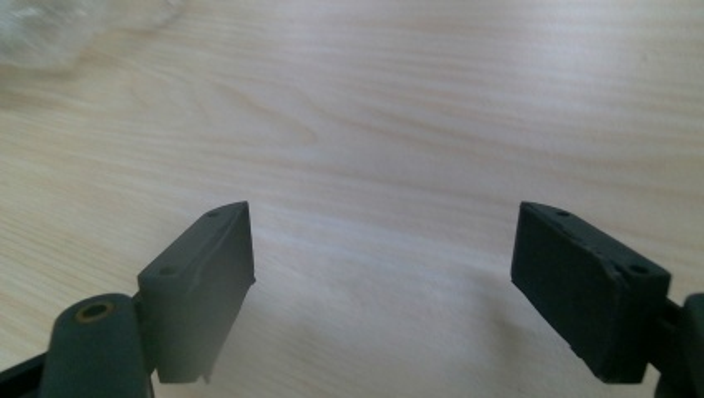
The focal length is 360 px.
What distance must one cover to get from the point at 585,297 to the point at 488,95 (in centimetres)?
11.7

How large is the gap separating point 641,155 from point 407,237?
100 mm

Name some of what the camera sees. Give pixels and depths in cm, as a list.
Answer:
- bag [73,29]: 22.9 cm

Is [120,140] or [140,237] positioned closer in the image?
[140,237]

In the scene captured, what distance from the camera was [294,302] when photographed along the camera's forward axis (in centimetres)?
12.8

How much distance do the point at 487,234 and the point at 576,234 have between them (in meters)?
0.057

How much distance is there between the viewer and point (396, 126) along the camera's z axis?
16.3 cm

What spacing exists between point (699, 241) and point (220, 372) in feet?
0.555

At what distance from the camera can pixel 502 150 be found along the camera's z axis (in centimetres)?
15.1

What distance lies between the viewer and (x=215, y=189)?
156mm

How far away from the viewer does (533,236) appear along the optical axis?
87 millimetres

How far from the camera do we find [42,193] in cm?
16.6

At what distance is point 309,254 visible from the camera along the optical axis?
137 millimetres

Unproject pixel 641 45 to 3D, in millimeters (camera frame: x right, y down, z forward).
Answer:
(139, -73, 172)

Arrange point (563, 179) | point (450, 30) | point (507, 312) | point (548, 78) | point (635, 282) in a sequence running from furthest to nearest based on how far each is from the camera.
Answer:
point (450, 30) → point (548, 78) → point (563, 179) → point (507, 312) → point (635, 282)

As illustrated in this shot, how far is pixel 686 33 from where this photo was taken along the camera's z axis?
172mm

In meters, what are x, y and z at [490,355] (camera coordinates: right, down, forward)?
(0.044, 0.050, 0.113)

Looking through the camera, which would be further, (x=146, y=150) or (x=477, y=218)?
(x=146, y=150)
